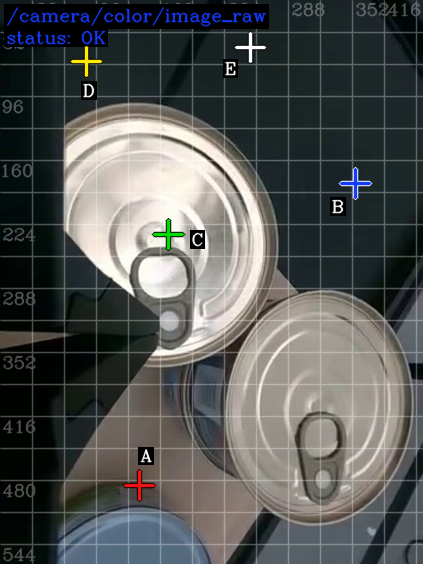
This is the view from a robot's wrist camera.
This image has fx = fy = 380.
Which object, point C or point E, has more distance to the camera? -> point E
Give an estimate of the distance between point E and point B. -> about 14 centimetres
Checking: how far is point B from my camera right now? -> about 33 centimetres
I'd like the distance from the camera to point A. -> about 19 centimetres
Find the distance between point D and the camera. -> about 25 centimetres
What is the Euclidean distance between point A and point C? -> about 14 centimetres
